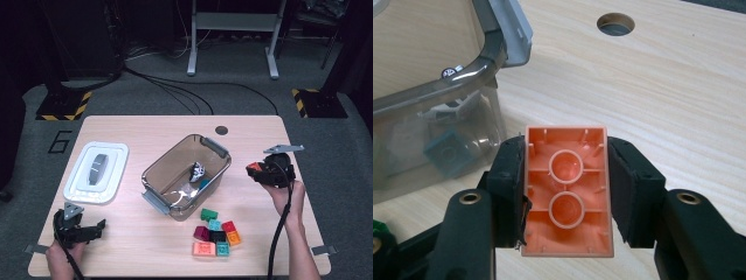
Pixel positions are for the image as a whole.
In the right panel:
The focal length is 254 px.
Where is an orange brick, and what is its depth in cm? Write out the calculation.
Pixel: (566, 189)
Edge pixels: (566, 127), (566, 256)
Size in pixels = 256 - 127 = 129 px
Physical size ≈ 4.6 cm
Depth = focal length * physical size / size in pixels = 254 * 4.6 / 129 = 9.1 cm
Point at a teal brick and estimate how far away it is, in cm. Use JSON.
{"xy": [449, 153], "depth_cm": 19.9}
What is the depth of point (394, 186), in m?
0.214
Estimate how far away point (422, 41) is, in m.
0.349
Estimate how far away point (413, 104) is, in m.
0.125
